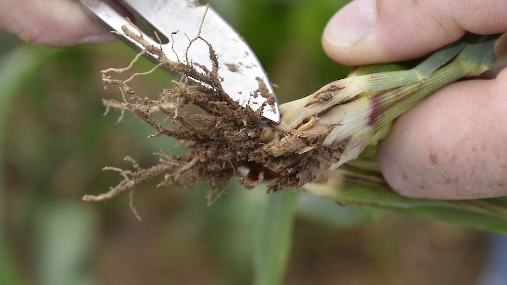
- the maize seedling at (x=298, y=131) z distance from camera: 0.155 m.
